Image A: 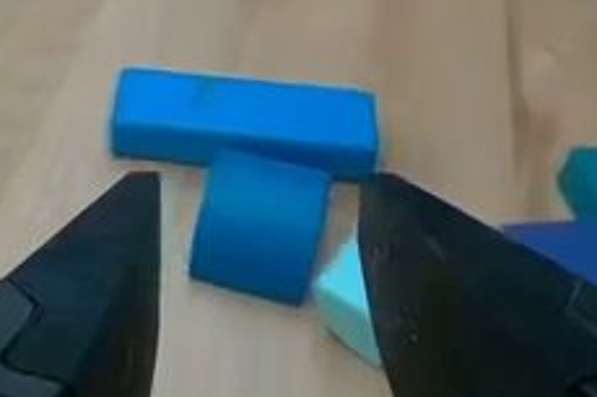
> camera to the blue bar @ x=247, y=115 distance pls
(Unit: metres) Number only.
0.237
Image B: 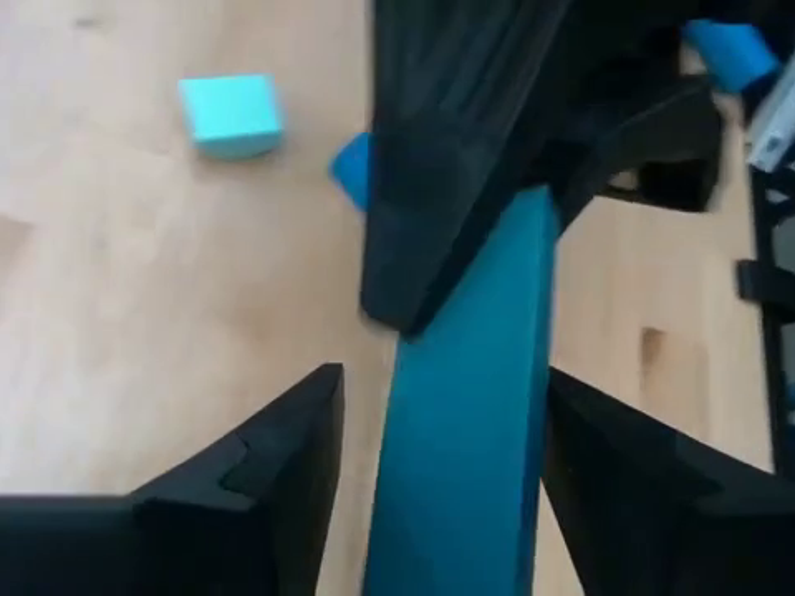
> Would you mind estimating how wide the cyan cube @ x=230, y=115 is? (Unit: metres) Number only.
0.038
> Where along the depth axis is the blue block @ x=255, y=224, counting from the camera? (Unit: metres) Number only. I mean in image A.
0.206
